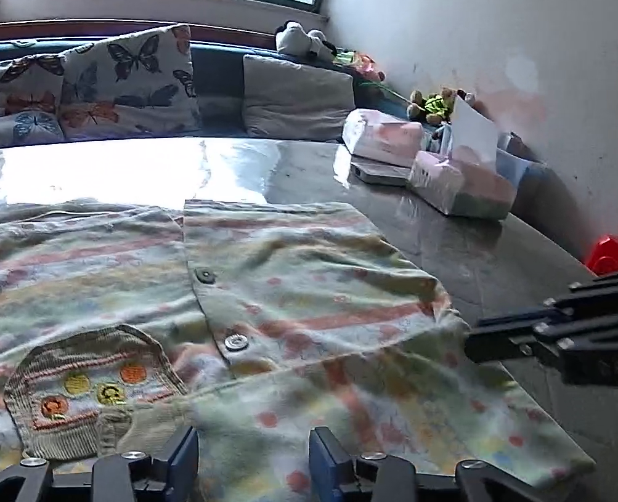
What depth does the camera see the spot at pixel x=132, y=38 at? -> 1.669 m
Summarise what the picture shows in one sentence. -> A multicoloured patterned garment with buttons lies on a shiny grey table in front of black gripper parts, with cushions, soft toys and pink-and-white packs in the background.
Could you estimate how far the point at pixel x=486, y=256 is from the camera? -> 0.468 m
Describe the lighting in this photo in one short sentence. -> Bright light reflects off the far left of the tabletop, while the rest of the scene is more dimly lit.
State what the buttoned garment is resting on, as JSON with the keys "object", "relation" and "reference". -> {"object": "buttoned garment", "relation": "on", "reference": "shiny grey table"}
